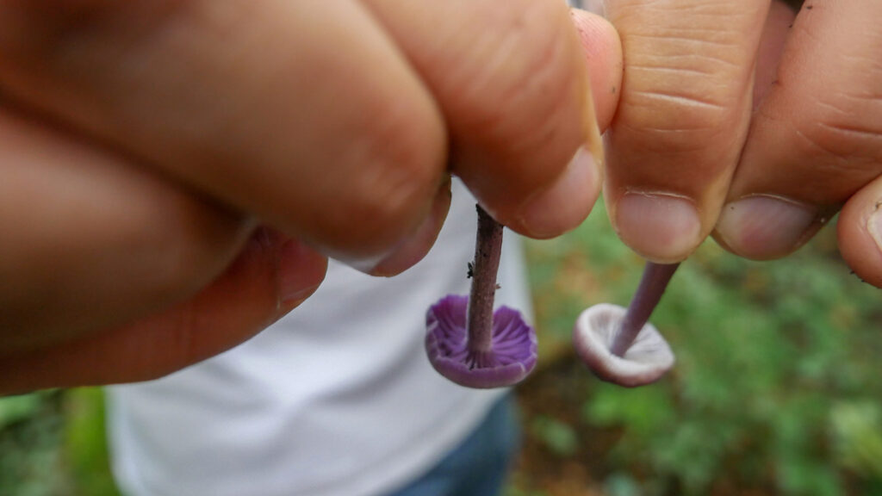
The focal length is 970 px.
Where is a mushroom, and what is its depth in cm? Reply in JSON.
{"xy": [481, 327], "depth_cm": 13.4}
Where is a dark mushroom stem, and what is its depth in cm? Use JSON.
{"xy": [484, 282], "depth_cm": 12.7}
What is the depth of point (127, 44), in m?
0.084
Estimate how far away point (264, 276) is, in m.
0.121
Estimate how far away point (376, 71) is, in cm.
8.9
